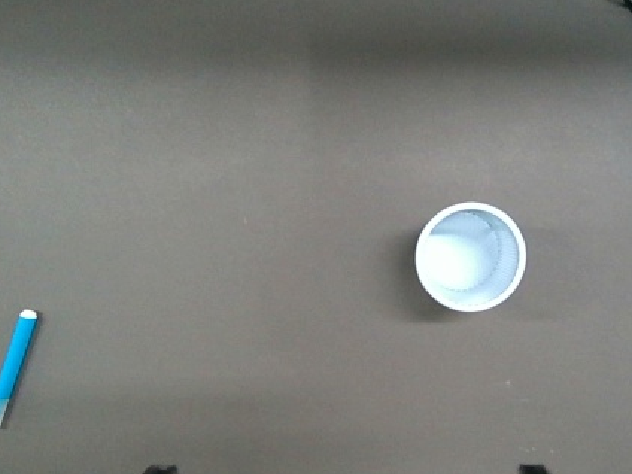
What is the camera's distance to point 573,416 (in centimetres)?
55.3

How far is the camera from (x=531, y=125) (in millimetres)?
554

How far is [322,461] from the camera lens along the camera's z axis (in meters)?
0.585

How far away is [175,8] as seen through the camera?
593mm

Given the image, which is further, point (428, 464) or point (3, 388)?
point (3, 388)

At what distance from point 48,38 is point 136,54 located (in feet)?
0.290

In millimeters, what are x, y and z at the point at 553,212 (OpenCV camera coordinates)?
(235, -25, 552)

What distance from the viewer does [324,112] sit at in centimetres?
57.7

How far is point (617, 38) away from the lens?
542mm

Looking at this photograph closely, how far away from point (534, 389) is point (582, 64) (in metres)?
0.324

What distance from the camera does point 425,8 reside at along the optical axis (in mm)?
564

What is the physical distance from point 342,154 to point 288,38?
0.123 metres

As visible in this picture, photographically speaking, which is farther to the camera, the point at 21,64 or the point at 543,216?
the point at 21,64

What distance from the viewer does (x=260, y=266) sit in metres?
0.588

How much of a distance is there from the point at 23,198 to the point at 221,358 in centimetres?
25.6

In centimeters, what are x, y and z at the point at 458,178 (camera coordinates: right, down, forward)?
(14.1, -5.8, 56.3)

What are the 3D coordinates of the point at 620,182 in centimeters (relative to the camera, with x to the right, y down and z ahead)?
(30.0, -5.4, 54.4)

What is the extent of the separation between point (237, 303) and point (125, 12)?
30.4 centimetres

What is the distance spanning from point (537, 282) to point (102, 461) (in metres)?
0.489

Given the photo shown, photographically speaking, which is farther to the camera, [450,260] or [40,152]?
[40,152]

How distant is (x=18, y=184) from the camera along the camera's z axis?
0.616 m
